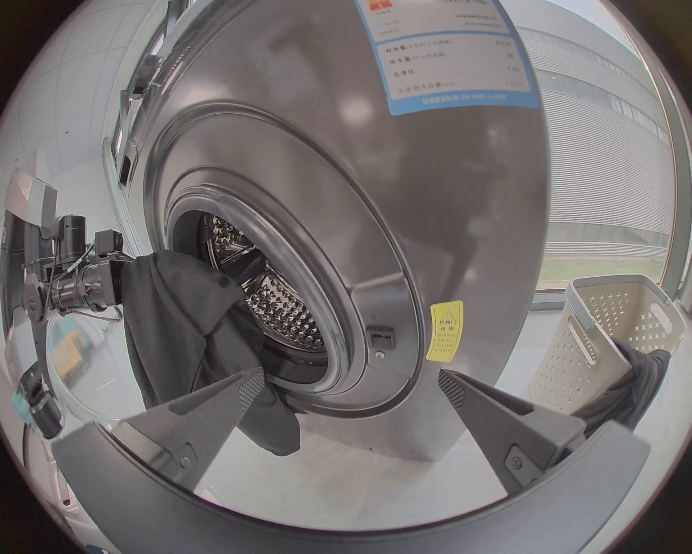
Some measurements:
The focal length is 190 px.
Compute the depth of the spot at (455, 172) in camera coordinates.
approx. 7 cm

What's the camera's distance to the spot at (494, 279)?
approx. 8 cm

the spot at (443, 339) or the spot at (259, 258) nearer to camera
the spot at (443, 339)

